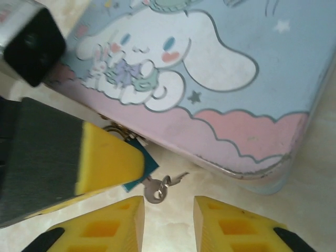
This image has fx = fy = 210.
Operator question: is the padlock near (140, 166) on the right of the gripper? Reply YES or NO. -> NO.
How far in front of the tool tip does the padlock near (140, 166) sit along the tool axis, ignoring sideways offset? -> 2.9 cm.
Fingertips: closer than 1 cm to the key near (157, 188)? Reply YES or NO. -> NO.
